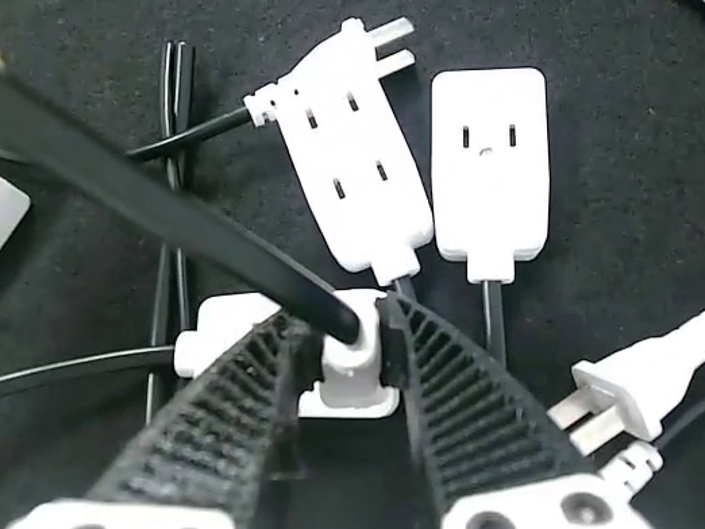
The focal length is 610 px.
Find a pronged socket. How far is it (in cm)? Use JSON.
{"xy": [349, 168], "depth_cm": 15.7}
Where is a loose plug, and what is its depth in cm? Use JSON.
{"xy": [638, 385], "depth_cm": 13.4}
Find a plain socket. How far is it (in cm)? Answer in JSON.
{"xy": [489, 162], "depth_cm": 15.5}
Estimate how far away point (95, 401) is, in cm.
16.4
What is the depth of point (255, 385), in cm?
10.1
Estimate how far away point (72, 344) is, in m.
0.170
